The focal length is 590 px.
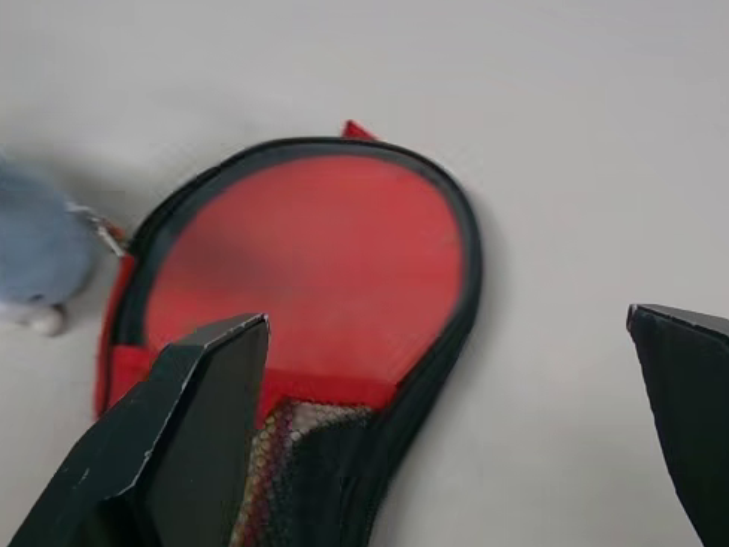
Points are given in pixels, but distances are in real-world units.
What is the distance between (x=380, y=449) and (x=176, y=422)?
0.532 feet

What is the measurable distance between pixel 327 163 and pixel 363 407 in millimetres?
145

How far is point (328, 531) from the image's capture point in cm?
20.1

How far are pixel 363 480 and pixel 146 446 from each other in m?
0.161

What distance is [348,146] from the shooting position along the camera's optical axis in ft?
1.069

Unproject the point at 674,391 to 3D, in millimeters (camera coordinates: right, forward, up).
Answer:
(47, 87, -18)

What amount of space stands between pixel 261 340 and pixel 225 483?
28mm

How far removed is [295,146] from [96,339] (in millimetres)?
144

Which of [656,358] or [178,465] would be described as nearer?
[178,465]

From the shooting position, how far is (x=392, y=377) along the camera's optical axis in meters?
0.238

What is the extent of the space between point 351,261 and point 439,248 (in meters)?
0.042

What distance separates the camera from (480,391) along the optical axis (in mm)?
236

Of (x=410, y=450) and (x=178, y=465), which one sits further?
(x=410, y=450)

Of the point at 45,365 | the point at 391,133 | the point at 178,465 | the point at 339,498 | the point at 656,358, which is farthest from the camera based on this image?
the point at 391,133

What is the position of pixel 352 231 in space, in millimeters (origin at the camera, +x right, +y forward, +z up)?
(-6, 293, 21)

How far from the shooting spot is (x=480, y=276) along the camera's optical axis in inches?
10.57

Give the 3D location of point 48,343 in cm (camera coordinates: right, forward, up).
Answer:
(-14.6, 27.5, -3.2)

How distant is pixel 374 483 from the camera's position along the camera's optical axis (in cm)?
21.3

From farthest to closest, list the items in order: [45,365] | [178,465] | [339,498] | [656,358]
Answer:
[45,365] → [339,498] → [656,358] → [178,465]

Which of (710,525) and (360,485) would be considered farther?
(360,485)

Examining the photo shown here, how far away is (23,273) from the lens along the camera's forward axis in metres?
0.263

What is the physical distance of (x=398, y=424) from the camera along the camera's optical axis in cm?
22.5

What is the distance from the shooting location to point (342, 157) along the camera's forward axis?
322 mm
